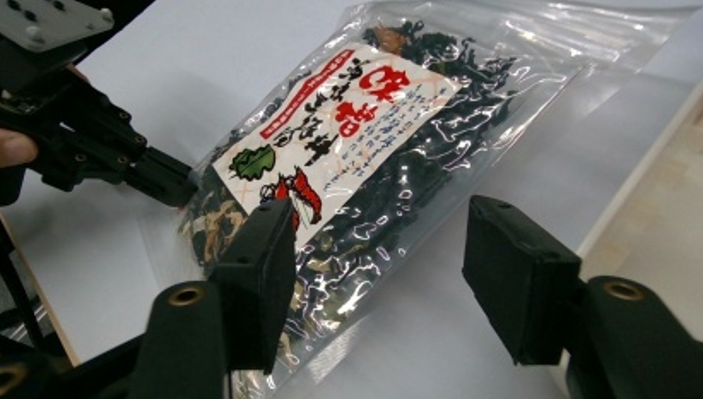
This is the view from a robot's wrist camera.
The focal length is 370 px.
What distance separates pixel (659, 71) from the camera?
20.5 centimeters.

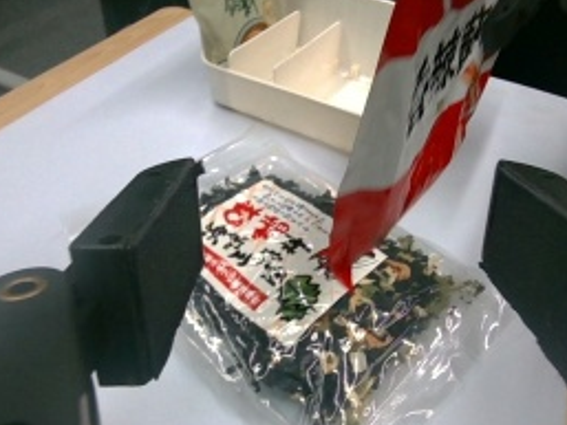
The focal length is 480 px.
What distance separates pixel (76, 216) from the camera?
38.0 centimeters.

